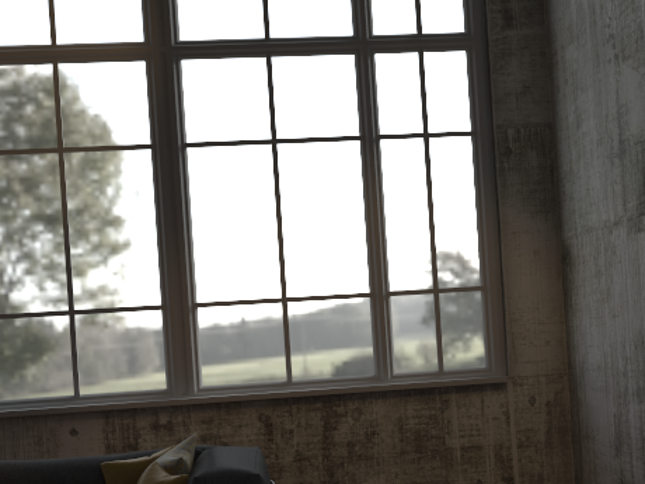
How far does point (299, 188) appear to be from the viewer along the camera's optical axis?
823 cm

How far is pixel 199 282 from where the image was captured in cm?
812

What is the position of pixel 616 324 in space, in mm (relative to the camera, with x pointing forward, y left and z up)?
(7149, -1712, -479)

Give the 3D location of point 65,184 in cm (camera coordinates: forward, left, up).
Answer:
(809, 163, 36)

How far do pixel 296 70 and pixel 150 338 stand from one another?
6.53ft

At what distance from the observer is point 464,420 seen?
8.12 meters

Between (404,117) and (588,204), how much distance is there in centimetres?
143

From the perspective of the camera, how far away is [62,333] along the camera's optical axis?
8.03 metres

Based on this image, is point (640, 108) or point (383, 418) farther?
point (383, 418)

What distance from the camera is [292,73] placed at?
828cm

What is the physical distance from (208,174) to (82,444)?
1905 millimetres

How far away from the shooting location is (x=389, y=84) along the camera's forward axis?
27.3 feet

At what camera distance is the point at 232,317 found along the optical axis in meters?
8.12

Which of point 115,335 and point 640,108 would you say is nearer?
point 640,108

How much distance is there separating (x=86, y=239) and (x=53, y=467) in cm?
278

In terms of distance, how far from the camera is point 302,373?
813cm

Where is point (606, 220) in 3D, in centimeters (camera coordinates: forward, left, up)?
(726, -167, 13)

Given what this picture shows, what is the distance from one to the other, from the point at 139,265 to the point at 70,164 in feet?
2.53

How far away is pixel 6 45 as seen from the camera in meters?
8.15

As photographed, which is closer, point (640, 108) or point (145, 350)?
point (640, 108)

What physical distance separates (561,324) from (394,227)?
1291 mm
